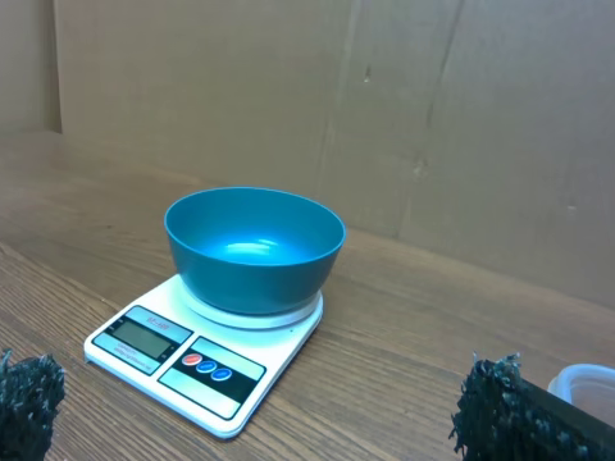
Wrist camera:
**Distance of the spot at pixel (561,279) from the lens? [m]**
0.58

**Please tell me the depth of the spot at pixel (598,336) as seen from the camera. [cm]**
49

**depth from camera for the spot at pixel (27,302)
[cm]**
38

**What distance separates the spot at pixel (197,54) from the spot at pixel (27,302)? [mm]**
507

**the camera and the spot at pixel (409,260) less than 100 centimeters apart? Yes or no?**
yes

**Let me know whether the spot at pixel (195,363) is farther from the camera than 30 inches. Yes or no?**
no

